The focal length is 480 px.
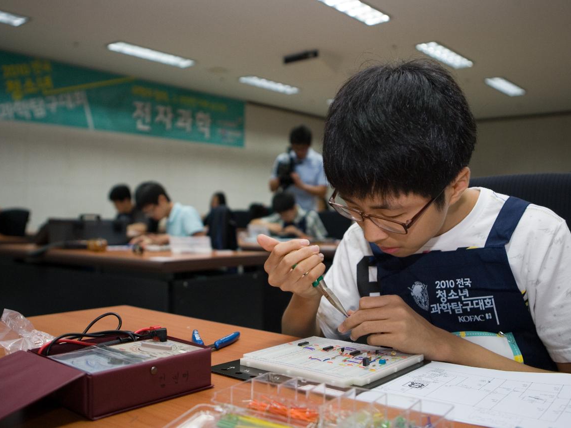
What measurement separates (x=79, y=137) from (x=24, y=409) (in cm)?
596

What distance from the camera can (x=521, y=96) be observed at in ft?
23.2

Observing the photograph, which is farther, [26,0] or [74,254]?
[26,0]

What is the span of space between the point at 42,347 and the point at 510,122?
9348 millimetres

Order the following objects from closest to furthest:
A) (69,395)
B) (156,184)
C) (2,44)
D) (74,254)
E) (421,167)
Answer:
(69,395) < (421,167) < (74,254) < (156,184) < (2,44)

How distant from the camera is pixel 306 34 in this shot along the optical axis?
4755 mm

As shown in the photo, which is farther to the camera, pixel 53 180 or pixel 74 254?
pixel 53 180

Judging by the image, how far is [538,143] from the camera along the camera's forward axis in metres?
8.41

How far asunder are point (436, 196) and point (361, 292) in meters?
0.32

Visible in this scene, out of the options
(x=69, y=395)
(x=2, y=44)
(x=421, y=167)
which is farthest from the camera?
(x=2, y=44)

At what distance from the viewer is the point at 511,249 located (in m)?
0.87

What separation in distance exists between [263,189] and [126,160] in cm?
255

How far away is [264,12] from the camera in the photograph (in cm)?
420

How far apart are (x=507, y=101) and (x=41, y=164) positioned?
21.6 ft

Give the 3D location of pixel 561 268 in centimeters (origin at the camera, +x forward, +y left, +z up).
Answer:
(84, -48, -10)

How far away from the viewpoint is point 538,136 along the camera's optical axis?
8.39 meters

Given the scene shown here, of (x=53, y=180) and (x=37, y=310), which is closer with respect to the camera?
(x=37, y=310)

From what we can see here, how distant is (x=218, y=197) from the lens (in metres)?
6.78

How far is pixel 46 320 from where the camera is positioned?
3.43 feet

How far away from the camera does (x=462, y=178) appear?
0.83 m

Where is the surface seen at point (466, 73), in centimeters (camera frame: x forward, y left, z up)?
(592, -223, 174)

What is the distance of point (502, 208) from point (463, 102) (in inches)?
9.4

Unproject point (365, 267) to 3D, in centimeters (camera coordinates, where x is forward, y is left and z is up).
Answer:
(102, -17, -11)
